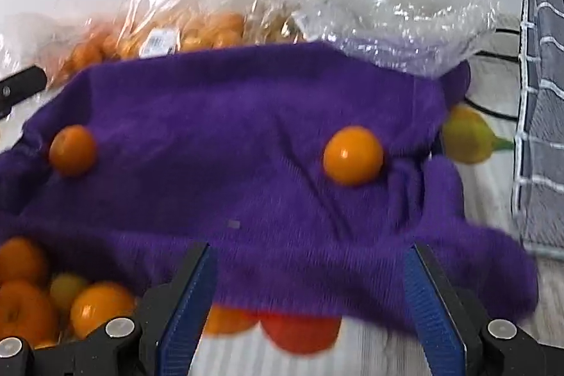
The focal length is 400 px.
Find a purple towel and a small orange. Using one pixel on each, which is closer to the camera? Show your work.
Purple towel: pixel (210, 143), depth ≈ 28.4 cm
Small orange: pixel (352, 157), depth ≈ 21.8 cm
Comparison: 21.8 < 28.4
Closer: small orange
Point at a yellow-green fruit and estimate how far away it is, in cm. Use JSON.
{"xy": [470, 140], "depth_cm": 25.8}
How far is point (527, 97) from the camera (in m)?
0.240
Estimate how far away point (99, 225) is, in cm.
23.0
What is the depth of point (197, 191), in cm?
24.6
